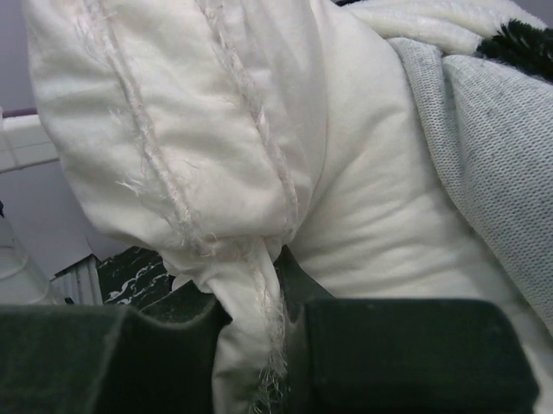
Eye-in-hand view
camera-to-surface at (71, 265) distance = 0.830 m
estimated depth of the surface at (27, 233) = 0.739 m
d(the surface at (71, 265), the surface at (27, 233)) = 0.131 m
